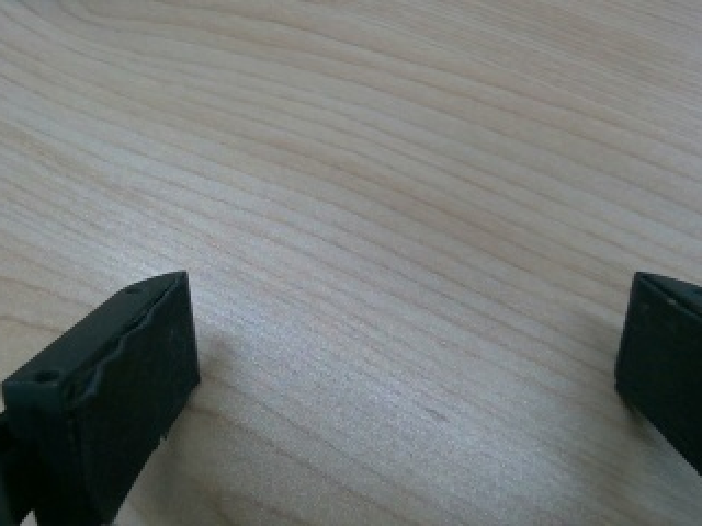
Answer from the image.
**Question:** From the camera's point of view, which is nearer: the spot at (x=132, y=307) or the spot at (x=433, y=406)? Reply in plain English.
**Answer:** Going with the spot at (x=132, y=307).

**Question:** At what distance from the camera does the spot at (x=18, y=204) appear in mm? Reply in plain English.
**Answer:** The camera is 119 mm from the spot at (x=18, y=204).

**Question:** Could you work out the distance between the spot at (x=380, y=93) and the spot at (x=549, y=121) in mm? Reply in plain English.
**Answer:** About 47 mm.

